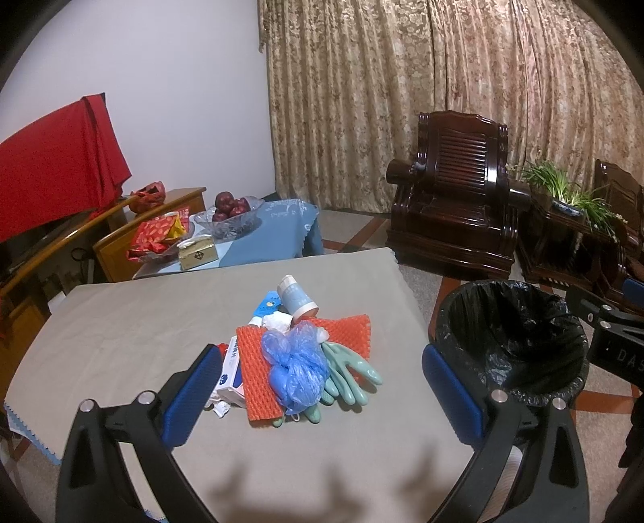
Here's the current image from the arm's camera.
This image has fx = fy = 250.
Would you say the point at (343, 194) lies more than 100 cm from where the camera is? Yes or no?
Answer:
Yes
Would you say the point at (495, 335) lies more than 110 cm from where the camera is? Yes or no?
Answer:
No
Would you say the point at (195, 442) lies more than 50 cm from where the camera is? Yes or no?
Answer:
No
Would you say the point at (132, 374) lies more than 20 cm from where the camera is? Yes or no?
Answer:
Yes
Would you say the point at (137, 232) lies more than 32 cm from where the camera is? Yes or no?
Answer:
Yes
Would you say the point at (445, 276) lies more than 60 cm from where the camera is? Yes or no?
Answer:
Yes
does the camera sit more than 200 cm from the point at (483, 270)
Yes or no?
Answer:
No
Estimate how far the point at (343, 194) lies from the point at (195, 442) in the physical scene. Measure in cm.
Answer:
Approximately 234.1 cm
